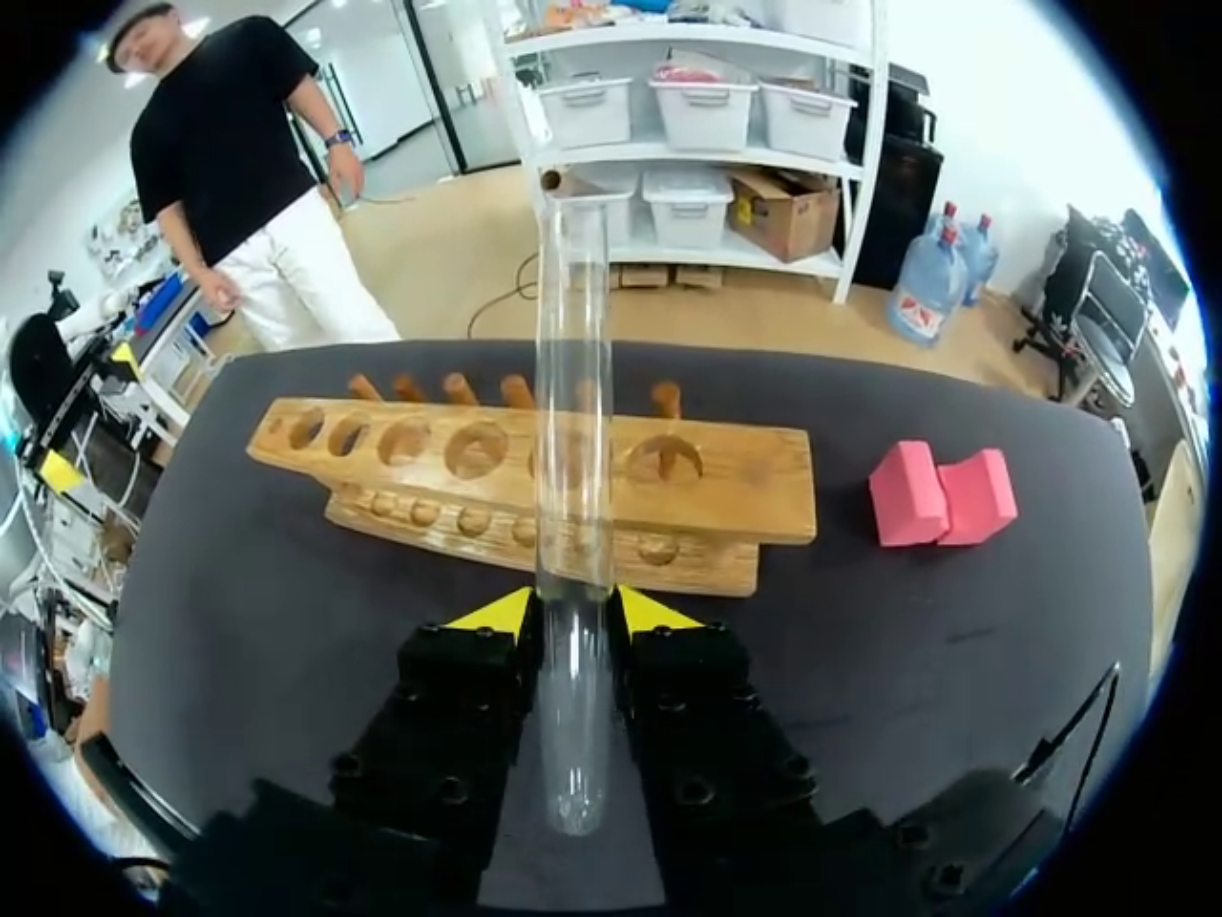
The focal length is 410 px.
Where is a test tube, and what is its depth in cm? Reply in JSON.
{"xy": [569, 383], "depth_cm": 10.2}
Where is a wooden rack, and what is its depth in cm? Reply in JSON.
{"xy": [726, 501], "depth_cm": 10.4}
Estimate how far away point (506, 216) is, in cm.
207.4
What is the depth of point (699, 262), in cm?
132.1
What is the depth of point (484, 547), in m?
0.185
